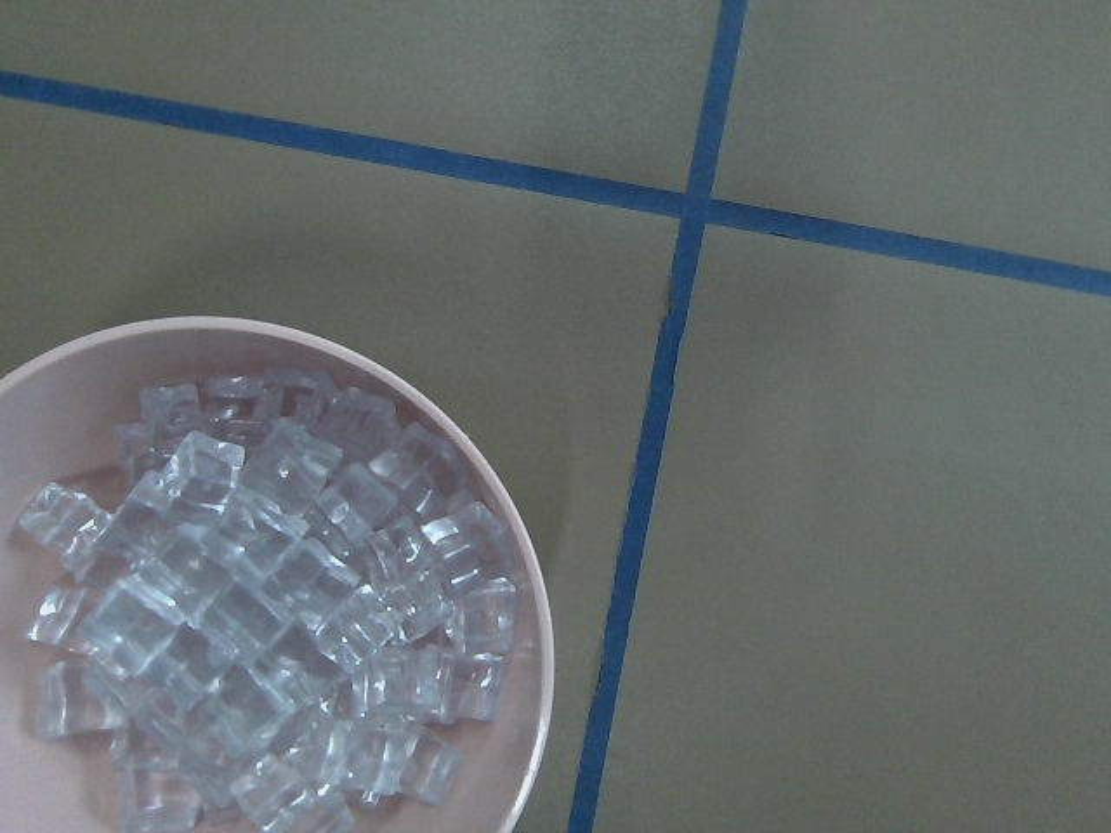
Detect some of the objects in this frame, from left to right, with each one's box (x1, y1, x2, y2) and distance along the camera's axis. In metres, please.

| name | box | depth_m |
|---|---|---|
| pink bowl | [0, 318, 554, 833] | 0.254 |
| clear plastic cube | [17, 482, 111, 571] | 0.279 |
| clear plastic cube | [26, 587, 101, 654] | 0.285 |
| clear plastic cube | [36, 659, 127, 739] | 0.281 |
| clear plastic cube | [78, 576, 182, 677] | 0.262 |
| clear plastic cube | [135, 526, 233, 625] | 0.267 |
| clear plastic cube | [139, 384, 203, 455] | 0.278 |
| clear plastic cube | [163, 430, 245, 522] | 0.273 |
| clear plastic cube | [201, 583, 288, 661] | 0.268 |
| clear plastic cube | [205, 488, 307, 583] | 0.268 |
| clear plastic cube | [231, 755, 311, 828] | 0.274 |
| clear plastic cube | [241, 418, 342, 514] | 0.270 |
| clear plastic cube | [264, 538, 359, 630] | 0.270 |
| clear plastic cube | [312, 585, 399, 673] | 0.273 |
| clear plastic cube | [314, 387, 399, 462] | 0.271 |
| clear plastic cube | [370, 423, 470, 521] | 0.271 |
| clear plastic cube | [399, 727, 462, 805] | 0.280 |
| clear plastic cube | [422, 502, 516, 597] | 0.273 |
| clear plastic cube | [444, 578, 517, 654] | 0.278 |

